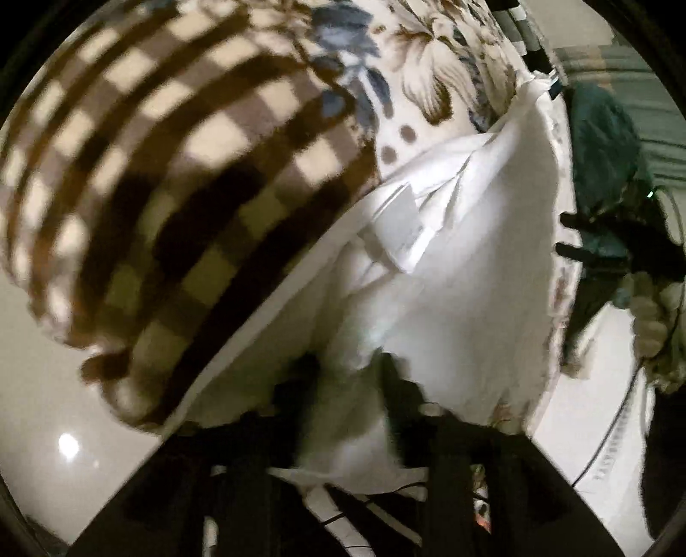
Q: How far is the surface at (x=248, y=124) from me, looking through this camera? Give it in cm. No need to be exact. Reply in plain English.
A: The surface at (x=248, y=124) is at a depth of 7 centimeters.
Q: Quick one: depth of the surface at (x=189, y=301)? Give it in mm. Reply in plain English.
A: In camera coordinates, the surface at (x=189, y=301) has a depth of 78 millimeters.
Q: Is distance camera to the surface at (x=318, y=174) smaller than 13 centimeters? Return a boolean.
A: true
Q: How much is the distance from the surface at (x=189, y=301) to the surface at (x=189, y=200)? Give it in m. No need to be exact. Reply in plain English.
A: A straight line from the surface at (x=189, y=301) to the surface at (x=189, y=200) would be 0.03 meters long.
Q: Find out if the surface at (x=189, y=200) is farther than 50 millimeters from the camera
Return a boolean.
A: true
